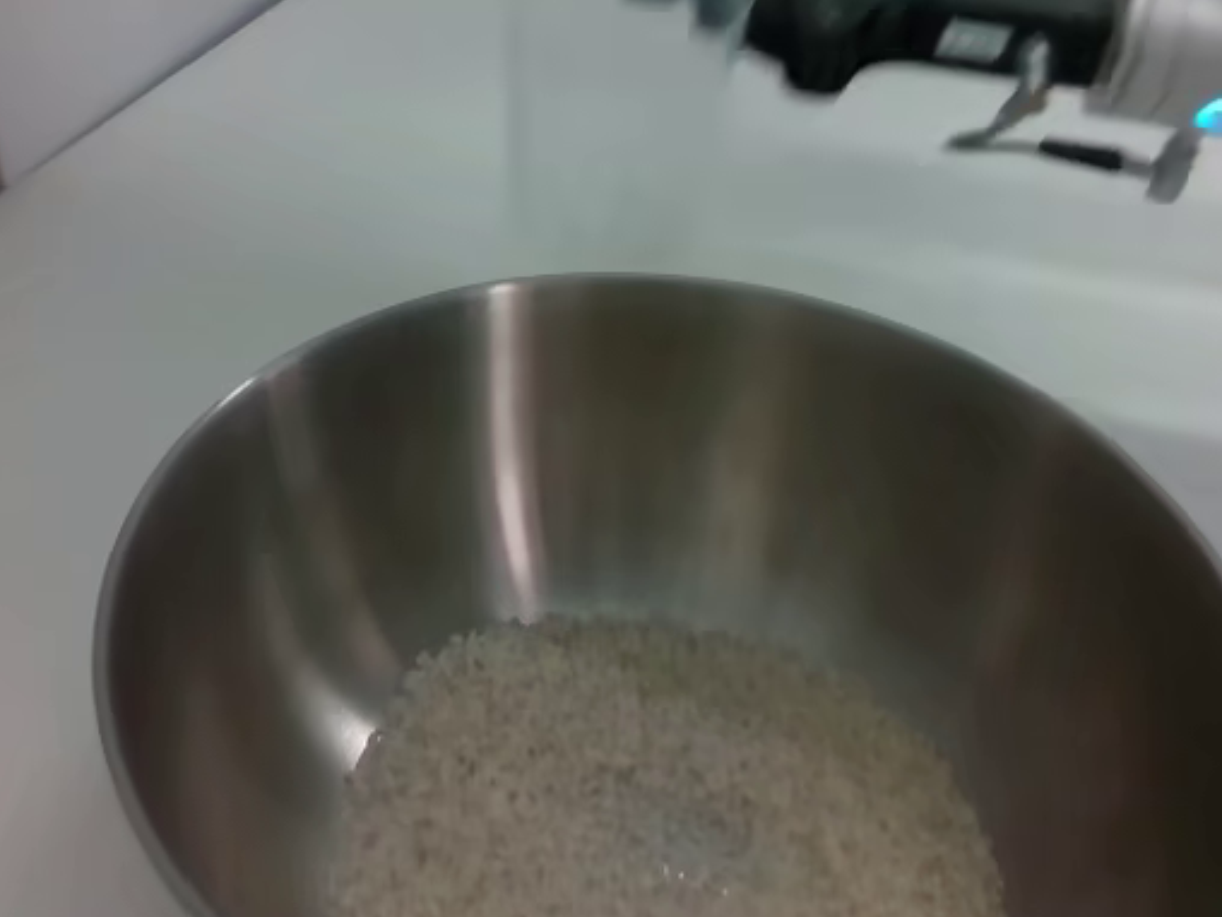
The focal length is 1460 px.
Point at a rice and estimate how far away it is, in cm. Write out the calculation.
Pixel: (665, 795)
Endpoints: (352, 778), (951, 778)
Apparent span = 951 - 352 = 599 px
True span: about 14.2 cm
Distance from the camera = focal length * true span / apparent span = 1460 * 14.2 / 599 = 34.6 cm
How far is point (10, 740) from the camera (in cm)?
36.6
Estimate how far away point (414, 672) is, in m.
0.374
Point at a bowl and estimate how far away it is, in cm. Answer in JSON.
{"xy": [520, 434], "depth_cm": 38.8}
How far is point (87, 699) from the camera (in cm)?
37.6
